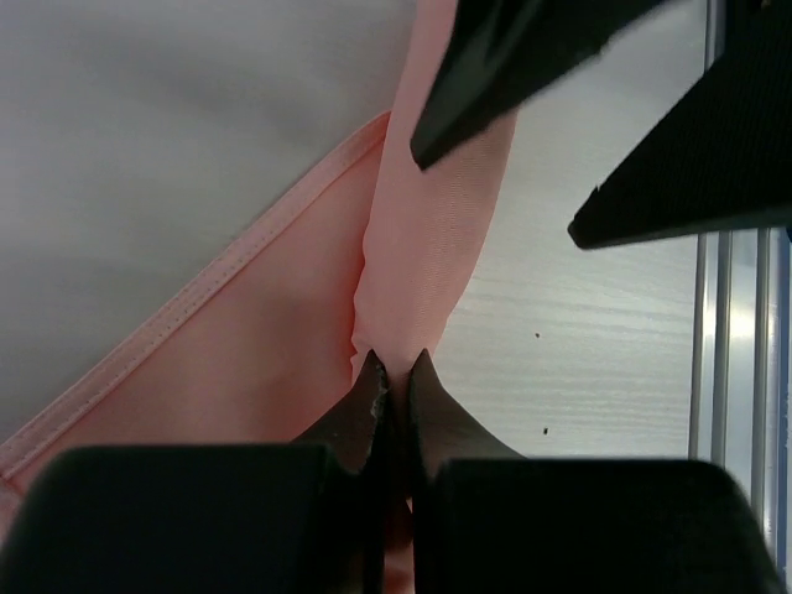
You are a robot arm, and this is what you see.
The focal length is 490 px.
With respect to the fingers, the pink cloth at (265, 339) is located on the left.
